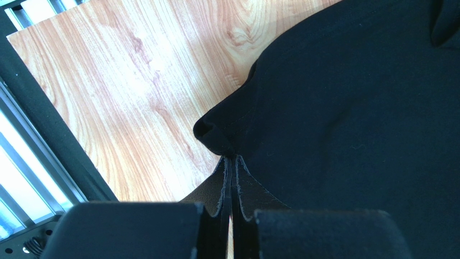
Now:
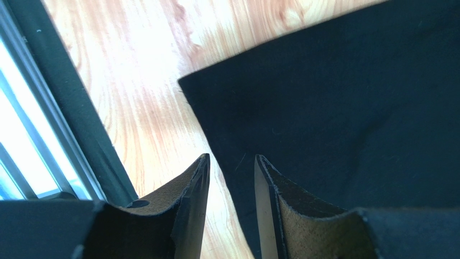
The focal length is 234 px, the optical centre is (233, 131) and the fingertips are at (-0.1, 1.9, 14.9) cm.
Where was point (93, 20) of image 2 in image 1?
[62, 61]
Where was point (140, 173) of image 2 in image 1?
[124, 189]
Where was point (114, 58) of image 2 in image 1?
[85, 91]
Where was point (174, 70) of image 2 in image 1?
[140, 94]
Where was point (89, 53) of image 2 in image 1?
[62, 89]
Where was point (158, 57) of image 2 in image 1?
[124, 85]
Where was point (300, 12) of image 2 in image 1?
[247, 29]
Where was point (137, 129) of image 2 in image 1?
[115, 150]
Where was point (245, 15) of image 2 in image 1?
[197, 38]
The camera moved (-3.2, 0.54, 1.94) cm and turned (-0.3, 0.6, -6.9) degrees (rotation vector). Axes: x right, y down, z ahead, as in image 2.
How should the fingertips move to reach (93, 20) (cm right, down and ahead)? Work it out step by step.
Match in image 1: (62, 61)
Lens distortion: small
Without the rotation = (62, 61) rotated by (0.3, -0.6, 6.9) degrees = (68, 39)
Shift in x = 68 - 93 = -25 px
Pixels from centre = 68 - 233 = -165 px
Depth = (focal length * move right - pixels from centre * move ahead) / shift = (234 * (-3.2) - (-165) * 1.94) / (-25) = (-748.8 - (-320.1)) / (-25) = -428.7 / (-25) = 17.1 cm
Right of the camera ~ -10.3 cm
Down from the camera ~ -8.3 cm
Offset = (right, down, depth) - fingertips = (-10.3, -8.3, 17.1) - (-0.1, 1.9, 14.9) = (-10.2, -10.2, 2.2) cm
Would closing now pinch that exact spot? no
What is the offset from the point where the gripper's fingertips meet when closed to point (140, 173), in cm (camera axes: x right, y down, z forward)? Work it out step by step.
Match in image 1: (124, 189)
Lens distortion: small
Without the rotation = (124, 189) rotated by (0.3, -0.6, 6.9) degrees = (115, 174)
Shift in x = 115 - 140 = -25 px
Pixels from centre = 115 - 233 = -118 px
Depth = (focal length * move right - pixels from centre * move ahead) / shift = (234 * (-3.2) - (-118) * 1.94) / (-25) = (-748.8 - (-228.92)) / (-25) = -519.88 / (-25) = 20.8 cm
Right of the camera = (x - centre x) * depth / focal length = (140 - 233) * 20.8 / 234 = -8.3 cm
Down from the camera = (y - centre y) * depth / focal length = (173 - 131) * 20.8 / 234 = 3.7 cm
Offset = (right, down, depth) - fingertips = (-8.3, 3.7, 20.8) - (-0.1, 1.9, 14.9) = (-8.2, 1.8, 5.9) cm
Would closing now pinch that exact spot? no
